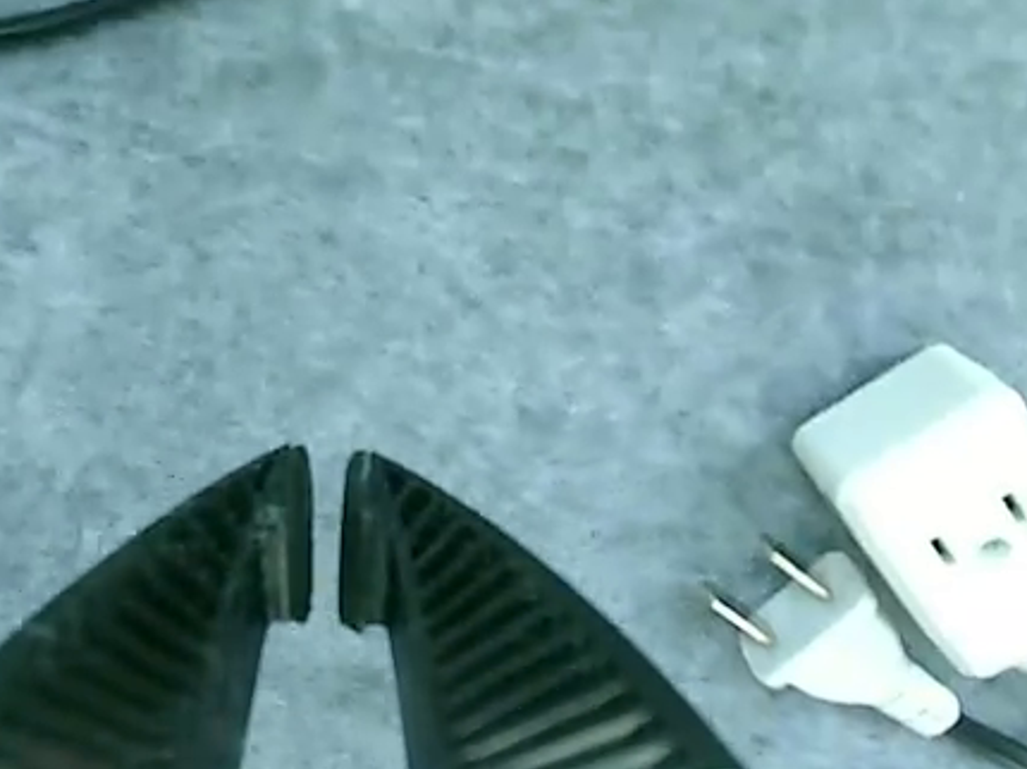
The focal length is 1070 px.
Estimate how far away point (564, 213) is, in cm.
16.5
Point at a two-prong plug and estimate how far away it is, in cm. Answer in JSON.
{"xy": [825, 643], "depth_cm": 17.4}
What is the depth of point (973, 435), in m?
0.155
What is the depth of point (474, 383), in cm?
17.2
